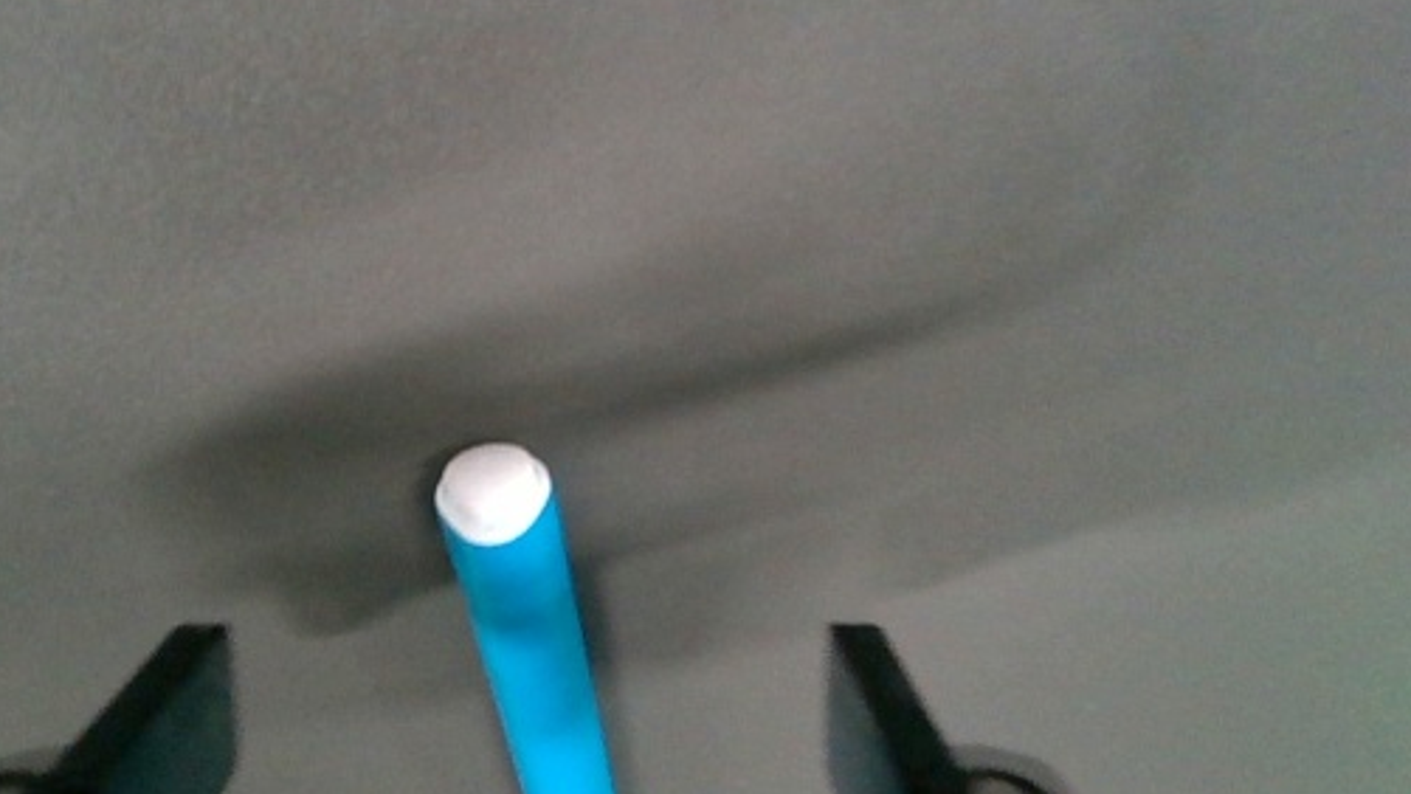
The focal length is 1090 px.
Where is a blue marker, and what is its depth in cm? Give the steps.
Position in the image: (530, 682)
Opposite edges: (499, 714), (594, 691)
Apparent size = sqrt((594 - 499)^2 + (714 - 691)^2) = 98 px
Actual size: about 1.5 cm
Distance from the camera = focal length * actual size / apparent size = 1090 * 1.5 / 98 = 16.7 cm
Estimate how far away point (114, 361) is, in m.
0.134
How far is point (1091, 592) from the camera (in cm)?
18.2
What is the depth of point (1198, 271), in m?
0.143
